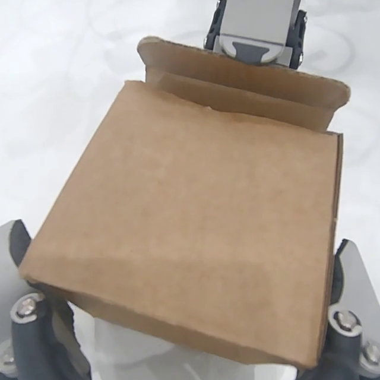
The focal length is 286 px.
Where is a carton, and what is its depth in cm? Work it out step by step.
Location: (197, 219)
Edge pixels: (75, 168), (334, 232)
Span in pixels = √((334 - 75)² + (232 - 168)²) = 267 px
True span ≈ 8.1 cm
Distance from the camera = focal length × true span / span in pixels = 286 × 8.1 / 267 = 8.7 cm
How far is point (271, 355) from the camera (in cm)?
6.8
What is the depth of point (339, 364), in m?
0.071
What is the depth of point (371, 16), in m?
0.275
